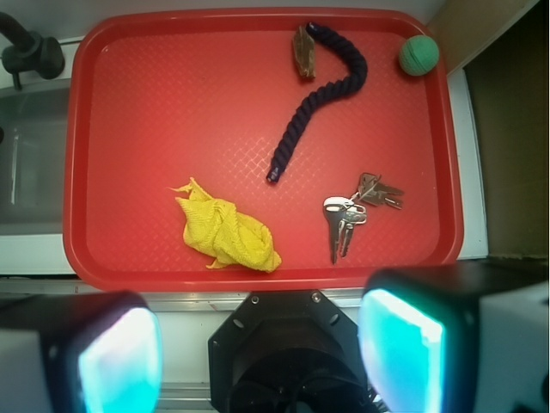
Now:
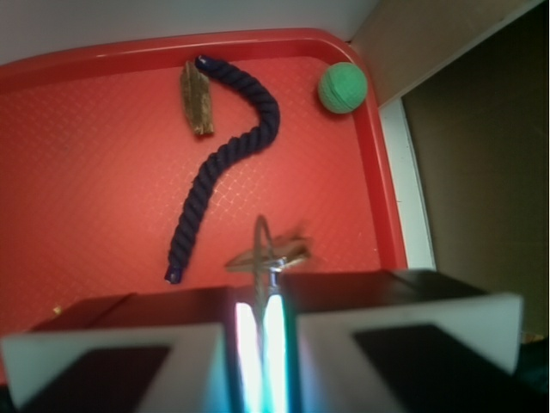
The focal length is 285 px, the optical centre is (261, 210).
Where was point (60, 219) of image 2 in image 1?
[193, 127]
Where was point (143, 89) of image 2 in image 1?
[265, 43]
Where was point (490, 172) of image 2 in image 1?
[534, 123]
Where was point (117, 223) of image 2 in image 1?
[234, 135]
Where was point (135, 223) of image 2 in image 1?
[247, 137]
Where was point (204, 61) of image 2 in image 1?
[312, 26]
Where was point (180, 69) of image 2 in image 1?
[294, 32]
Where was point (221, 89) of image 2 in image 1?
[322, 49]
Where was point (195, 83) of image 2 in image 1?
[305, 41]
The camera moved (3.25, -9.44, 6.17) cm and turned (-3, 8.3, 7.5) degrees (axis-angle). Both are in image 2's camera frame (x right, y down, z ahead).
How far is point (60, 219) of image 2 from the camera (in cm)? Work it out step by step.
In image 1: (193, 127)
Lens distortion: too large to triangulate
Depth ≈ 21.1 cm
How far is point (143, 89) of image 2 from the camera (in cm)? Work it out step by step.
In image 1: (265, 43)
Lens distortion: small
With the camera's turn undone = (265, 43) rotated by (3, -8.3, -7.5) degrees = (199, 23)
Shift in y = 23 - 89 = -66 px
Pixels from centre = 23 - 210 = -187 px
Depth = (focal length · move down - pixels from centre · move ahead) / shift = (285 · (-9.44) - (-187) · 6.17) / (-66) = (-2690.4 - (-1153.79)) / (-66) = -1536.61 / (-66) = 23.3 cm
